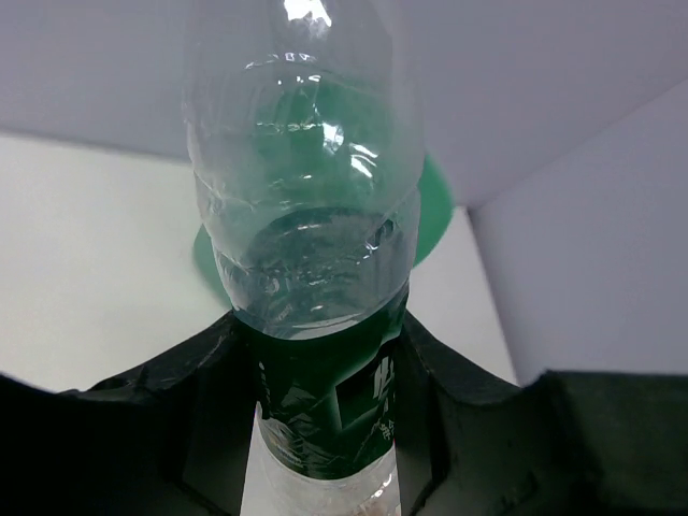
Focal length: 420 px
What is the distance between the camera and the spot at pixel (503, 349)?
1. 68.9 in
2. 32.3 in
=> 2
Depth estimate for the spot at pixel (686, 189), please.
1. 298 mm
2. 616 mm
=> 2
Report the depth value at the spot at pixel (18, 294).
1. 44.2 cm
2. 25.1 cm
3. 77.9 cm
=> 1
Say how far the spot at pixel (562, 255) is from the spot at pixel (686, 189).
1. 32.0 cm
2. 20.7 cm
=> 2
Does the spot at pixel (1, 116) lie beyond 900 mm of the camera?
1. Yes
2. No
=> 2
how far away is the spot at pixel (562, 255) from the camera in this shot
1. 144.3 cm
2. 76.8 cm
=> 2
